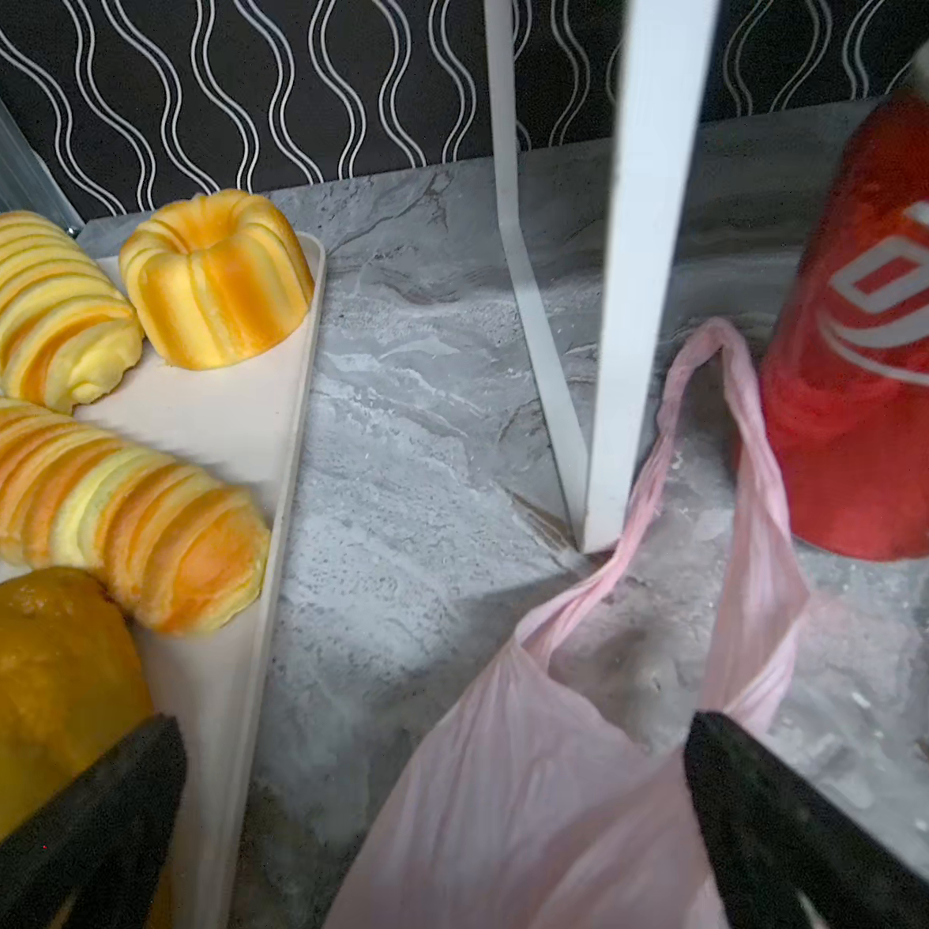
the bread tray at <219, 411> left-right relation to gripper:
left
the bread tray at <219, 411> range from camera (inches):
9.3
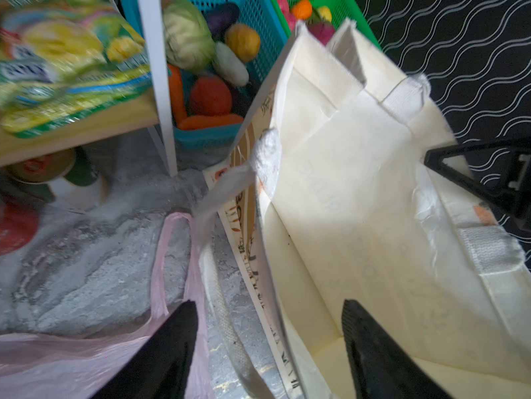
the green-yellow pouch at <62, 62> left-right relation to gripper:
left
the white handle at <266, 155> range from camera (inches):
5.2
